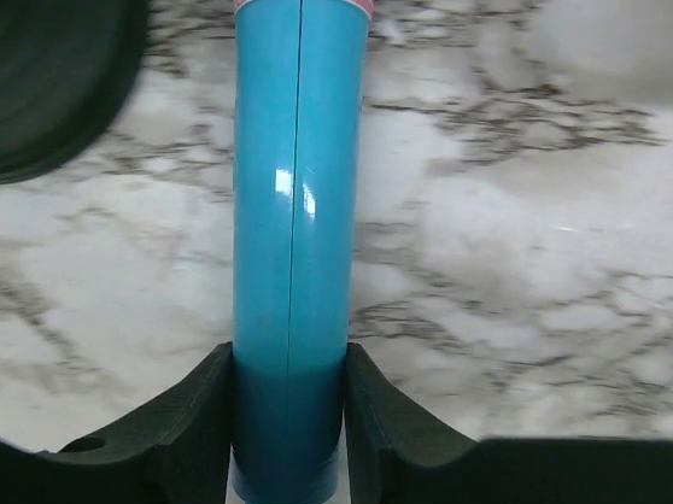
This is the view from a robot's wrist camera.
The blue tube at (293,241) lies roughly 4.6 cm from the fingertips.
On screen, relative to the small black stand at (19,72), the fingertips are lower.
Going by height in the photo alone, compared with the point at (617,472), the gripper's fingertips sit higher.
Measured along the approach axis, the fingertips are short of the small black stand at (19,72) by 5.5 cm.
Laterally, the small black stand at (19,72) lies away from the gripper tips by 7.8 cm to the left.
